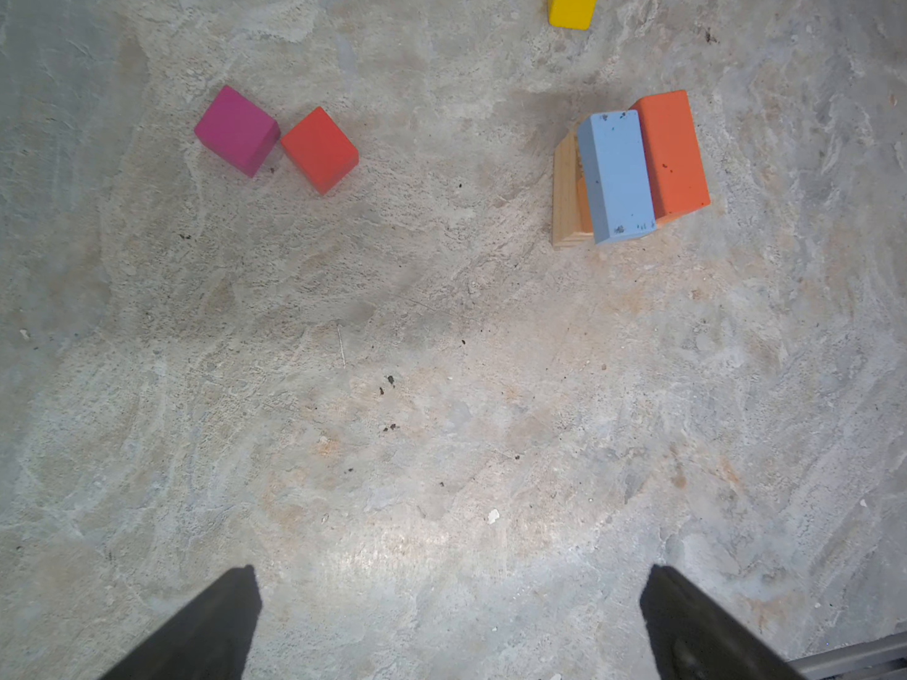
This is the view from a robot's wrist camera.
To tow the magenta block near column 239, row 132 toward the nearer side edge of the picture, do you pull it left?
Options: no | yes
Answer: yes
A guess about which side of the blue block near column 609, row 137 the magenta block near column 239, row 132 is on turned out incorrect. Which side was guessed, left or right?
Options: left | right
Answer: right
